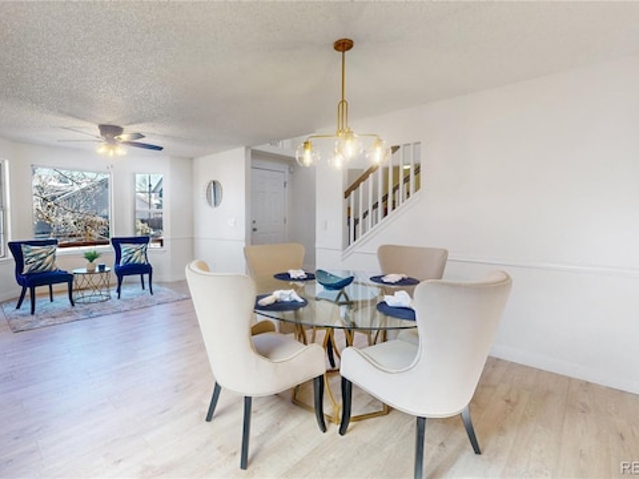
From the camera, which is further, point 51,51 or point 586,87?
point 586,87

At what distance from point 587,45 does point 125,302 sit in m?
5.24

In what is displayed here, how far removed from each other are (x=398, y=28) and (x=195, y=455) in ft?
8.53

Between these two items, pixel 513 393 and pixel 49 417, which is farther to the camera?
pixel 513 393

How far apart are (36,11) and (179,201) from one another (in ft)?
15.1

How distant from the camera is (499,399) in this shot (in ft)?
8.07

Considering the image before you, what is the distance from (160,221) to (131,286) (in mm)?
1303

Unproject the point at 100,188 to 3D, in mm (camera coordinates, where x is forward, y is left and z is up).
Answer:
(5481, 3730, 872)

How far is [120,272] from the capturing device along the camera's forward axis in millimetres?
4714

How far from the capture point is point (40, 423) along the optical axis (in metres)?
1.85

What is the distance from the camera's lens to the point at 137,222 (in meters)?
5.89

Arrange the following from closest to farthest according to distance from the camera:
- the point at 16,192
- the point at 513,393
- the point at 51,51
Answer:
the point at 51,51 → the point at 513,393 → the point at 16,192

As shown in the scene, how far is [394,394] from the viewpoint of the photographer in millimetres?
1651

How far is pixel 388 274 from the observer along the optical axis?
117 inches

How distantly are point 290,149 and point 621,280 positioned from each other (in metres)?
5.08

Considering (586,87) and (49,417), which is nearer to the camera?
(49,417)

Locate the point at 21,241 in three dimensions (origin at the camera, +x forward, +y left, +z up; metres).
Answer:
(4.32, 4.10, -0.03)

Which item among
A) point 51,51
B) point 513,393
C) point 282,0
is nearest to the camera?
point 282,0

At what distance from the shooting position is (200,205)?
6.17 meters

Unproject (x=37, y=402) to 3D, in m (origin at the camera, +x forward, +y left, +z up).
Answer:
(2.05, 1.83, -1.06)

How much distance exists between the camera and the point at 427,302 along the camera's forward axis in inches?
57.2

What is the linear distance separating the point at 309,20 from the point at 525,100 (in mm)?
2024

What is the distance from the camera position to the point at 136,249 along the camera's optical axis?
505 centimetres
